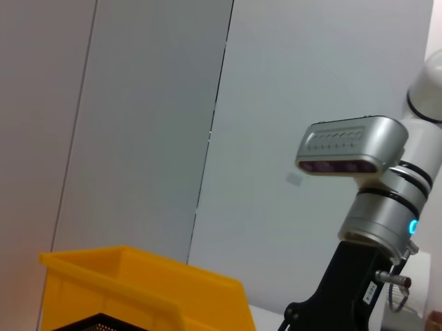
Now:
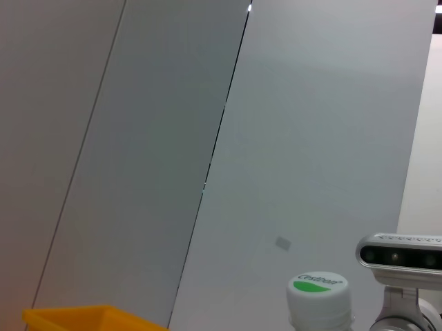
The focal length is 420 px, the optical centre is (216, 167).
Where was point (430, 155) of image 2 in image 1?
out of view
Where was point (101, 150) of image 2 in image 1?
[102, 94]
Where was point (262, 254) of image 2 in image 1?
[274, 191]
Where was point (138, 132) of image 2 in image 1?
[138, 73]
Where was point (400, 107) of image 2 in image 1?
[411, 28]
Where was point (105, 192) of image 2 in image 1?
[110, 136]
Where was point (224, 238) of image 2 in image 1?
[235, 178]
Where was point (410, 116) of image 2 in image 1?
[421, 37]
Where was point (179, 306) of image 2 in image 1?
[195, 246]
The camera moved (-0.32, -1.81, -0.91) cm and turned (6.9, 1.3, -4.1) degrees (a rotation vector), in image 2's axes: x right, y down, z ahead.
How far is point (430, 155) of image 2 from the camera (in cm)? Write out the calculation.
Match in image 1: out of view, so can't triangulate
Depth ≈ 228.1 cm
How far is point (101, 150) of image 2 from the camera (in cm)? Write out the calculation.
Match in image 1: (102, 94)
Lens distortion: small
Without the rotation = (102, 94) rotated by (-6.9, -1.3, 4.1) degrees = (97, 137)
Parallax in y = 137 − 150 = -13 px
Pixels from centre = 137 − 167 = -30 px
Depth = (focal length × move down − pixels from centre × move ahead) ÷ parallax = (420 × (-1.81) − (-30) × (-0.91)) ÷ (-13) = (-760.2 − 27.3) ÷ (-13) = -787.5 ÷ (-13) = 60.6 cm
